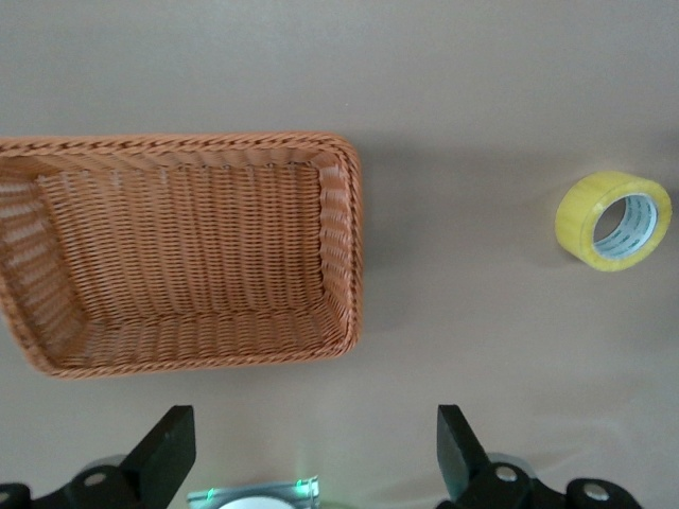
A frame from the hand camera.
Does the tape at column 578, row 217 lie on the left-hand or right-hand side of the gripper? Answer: right
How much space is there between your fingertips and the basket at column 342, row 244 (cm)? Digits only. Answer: 27.0
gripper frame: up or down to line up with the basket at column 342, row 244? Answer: up
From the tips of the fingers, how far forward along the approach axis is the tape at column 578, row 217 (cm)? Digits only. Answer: 29.9
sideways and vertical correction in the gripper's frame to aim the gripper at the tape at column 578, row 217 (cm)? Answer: right 27.3, then up 8.2
